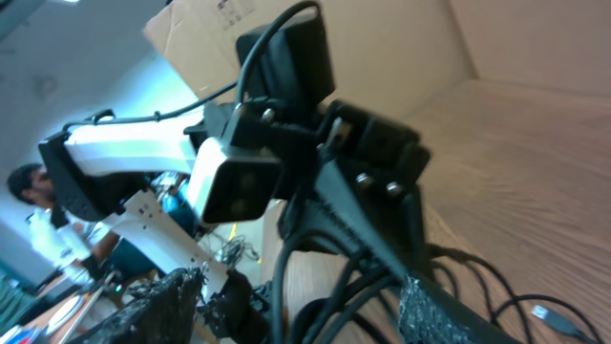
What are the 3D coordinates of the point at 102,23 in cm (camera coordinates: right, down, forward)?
(-215.3, -158.4, 330.3)

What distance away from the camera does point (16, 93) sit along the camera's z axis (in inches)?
134.40

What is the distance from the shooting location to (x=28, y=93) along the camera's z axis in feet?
11.244

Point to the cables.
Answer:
[348, 288]

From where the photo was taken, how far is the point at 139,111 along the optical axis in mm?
3641

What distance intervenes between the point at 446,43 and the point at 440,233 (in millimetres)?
711

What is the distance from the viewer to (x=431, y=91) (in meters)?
1.038

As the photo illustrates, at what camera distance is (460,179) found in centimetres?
63.2

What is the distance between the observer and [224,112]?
0.546ft

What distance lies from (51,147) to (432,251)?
418mm

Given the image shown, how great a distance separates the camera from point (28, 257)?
3851 mm

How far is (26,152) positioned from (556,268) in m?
4.829

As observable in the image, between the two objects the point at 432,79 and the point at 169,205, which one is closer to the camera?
the point at 432,79

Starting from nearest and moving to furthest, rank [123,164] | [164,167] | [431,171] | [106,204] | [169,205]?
[164,167] → [123,164] → [106,204] → [431,171] → [169,205]

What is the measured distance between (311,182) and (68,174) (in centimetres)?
34.3

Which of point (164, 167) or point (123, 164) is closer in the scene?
point (164, 167)

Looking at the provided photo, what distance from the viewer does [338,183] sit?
0.160 m

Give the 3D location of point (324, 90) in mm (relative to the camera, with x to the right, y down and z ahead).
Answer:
(16, -61, 235)
